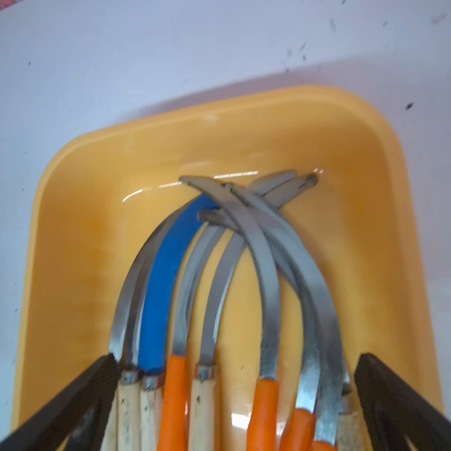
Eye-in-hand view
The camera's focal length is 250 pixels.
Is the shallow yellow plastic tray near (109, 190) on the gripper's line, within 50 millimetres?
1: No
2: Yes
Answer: 1
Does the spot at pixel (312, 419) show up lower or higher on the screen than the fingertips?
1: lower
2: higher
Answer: 1
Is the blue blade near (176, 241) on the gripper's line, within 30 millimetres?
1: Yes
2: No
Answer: 2
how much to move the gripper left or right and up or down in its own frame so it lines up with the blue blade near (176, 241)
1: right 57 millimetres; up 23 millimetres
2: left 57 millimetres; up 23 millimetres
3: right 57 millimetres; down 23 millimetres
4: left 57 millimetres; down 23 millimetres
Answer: 4
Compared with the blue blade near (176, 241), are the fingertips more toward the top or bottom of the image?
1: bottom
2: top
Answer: 1
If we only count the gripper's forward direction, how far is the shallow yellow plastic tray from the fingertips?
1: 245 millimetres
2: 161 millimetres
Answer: 2
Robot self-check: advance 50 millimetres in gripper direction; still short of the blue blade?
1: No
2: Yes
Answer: 2
